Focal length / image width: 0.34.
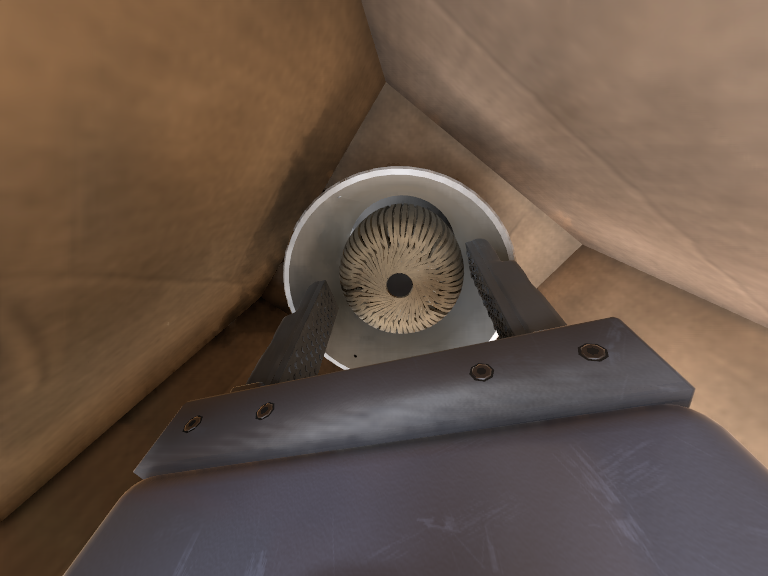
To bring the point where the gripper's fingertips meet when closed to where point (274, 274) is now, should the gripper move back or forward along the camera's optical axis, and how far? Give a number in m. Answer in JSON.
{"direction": "forward", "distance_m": 0.098}

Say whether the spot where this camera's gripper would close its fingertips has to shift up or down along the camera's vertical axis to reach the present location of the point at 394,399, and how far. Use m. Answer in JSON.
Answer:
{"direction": "down", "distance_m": 0.029}

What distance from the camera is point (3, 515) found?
9.5 cm

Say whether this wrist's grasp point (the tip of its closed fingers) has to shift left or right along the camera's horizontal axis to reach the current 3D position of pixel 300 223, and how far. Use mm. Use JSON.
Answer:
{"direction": "left", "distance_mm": 48}

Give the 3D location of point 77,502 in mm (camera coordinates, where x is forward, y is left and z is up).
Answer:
(110, 117, -82)

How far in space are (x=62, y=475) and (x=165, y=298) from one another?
84 mm

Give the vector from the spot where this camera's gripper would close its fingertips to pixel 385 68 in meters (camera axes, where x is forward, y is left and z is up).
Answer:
(0.004, 0.006, 0.115)

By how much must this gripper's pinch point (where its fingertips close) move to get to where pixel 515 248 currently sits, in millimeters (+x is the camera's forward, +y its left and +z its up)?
(71, -96, 25)

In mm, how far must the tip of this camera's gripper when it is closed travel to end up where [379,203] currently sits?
79

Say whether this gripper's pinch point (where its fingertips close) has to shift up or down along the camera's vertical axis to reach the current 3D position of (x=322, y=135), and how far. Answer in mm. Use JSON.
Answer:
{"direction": "up", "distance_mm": 72}

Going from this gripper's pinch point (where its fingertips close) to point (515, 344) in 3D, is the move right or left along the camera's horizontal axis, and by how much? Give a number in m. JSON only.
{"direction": "right", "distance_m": 0.021}

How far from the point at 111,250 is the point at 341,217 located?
12.7 cm

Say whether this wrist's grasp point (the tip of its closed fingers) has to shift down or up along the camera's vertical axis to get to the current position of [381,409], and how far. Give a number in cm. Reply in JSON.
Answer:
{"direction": "down", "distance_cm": 3.0}

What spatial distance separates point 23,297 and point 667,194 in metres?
0.139

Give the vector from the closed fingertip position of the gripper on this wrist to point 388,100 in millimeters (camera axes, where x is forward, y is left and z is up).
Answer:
(40, 4, 122)

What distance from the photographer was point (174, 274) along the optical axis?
0.099m

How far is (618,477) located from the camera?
0.037 meters

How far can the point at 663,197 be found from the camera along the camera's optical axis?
0.074m

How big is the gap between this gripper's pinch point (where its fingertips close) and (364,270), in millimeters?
18

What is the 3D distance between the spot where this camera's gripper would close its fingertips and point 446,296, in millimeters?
29
